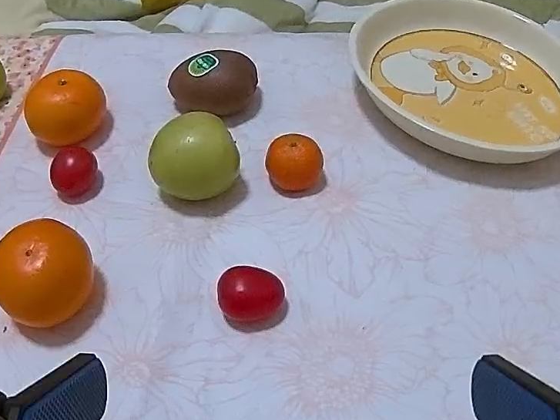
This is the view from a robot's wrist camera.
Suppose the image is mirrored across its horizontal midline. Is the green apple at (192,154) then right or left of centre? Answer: Left
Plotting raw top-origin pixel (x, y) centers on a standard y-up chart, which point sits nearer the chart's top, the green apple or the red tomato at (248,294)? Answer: The red tomato
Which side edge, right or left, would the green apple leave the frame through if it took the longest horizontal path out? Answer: Right
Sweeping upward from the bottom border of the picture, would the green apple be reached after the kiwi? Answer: No
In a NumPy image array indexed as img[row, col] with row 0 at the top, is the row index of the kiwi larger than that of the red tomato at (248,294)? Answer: No
